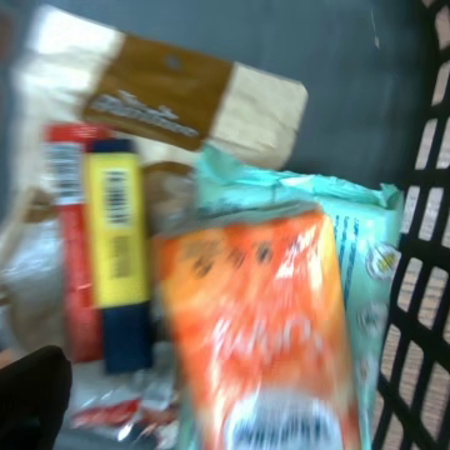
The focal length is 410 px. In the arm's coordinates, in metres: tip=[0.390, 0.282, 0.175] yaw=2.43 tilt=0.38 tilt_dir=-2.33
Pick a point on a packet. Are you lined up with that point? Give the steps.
Packet: at (249, 274)
Spot straight below the gripper: (275, 338)
Gap right in the image ≈ -0.007 m
Gap up in the image ≈ 0.019 m
Image right, in the arm's axes = (cos(yaw), sin(yaw)) = (cos(2.43), sin(2.43)) = (-0.757, 0.653)
Image up, in the arm's axes = (-sin(yaw), cos(yaw)) = (-0.653, -0.757)
Move = gap right × image right + gap up × image up = -0.007 × (-0.757, 0.653) + 0.019 × (-0.653, -0.757) = (-0.007, -0.019) m
Target = tip + move = (0.390, 0.282) + (-0.007, -0.019) = (0.383, 0.263) m
Distance to move = √((-0.007)² + (-0.019)²) = 0.02025 m
Lined up (within 0.02 m)? 0.02025 ≥ 0.02, so no
